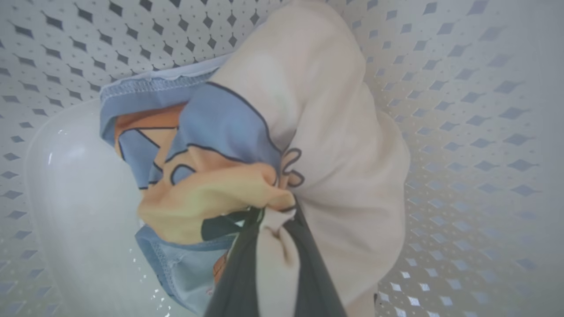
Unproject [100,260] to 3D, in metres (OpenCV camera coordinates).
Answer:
(-0.111, 0.067, 0.129)

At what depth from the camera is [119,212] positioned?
13.1cm

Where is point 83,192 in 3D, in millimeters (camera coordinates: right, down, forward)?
(-118, 24, 126)

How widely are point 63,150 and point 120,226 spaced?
5.5cm

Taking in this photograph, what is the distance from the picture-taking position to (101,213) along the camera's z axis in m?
0.13

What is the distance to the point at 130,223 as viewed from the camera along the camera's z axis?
0.13 metres

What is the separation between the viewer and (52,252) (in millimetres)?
122

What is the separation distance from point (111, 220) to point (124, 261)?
1.08 inches

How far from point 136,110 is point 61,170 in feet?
0.21

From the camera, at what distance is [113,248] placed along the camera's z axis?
0.428ft

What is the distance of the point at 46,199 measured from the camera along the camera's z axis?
12.1 cm

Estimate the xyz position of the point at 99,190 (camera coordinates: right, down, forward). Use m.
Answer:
(-0.110, 0.023, 0.128)

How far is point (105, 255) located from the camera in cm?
12.9

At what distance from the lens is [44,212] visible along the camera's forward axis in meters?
0.12

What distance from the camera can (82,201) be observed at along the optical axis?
0.13 metres

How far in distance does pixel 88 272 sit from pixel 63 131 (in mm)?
87
